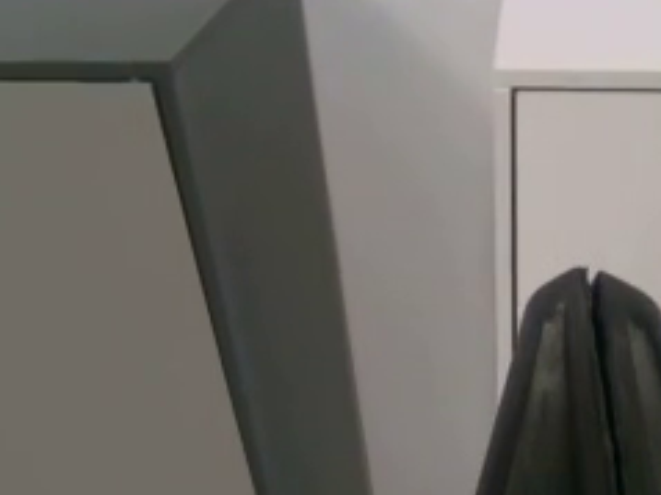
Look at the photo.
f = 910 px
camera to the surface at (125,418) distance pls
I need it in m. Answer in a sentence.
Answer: Relative to the camera, the surface at (125,418) sits at a depth of 0.673 metres.
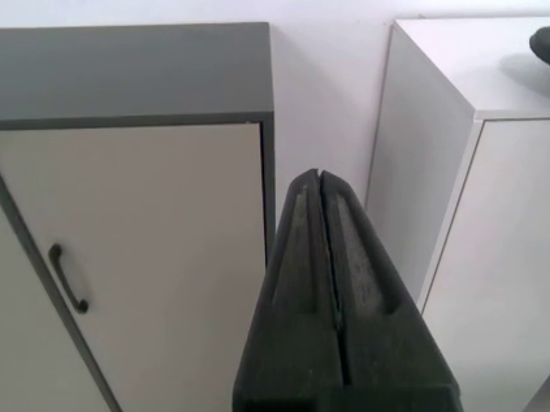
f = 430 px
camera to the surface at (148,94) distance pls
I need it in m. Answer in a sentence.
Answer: Relative to the camera, the surface at (148,94) sits at a depth of 0.390 metres.
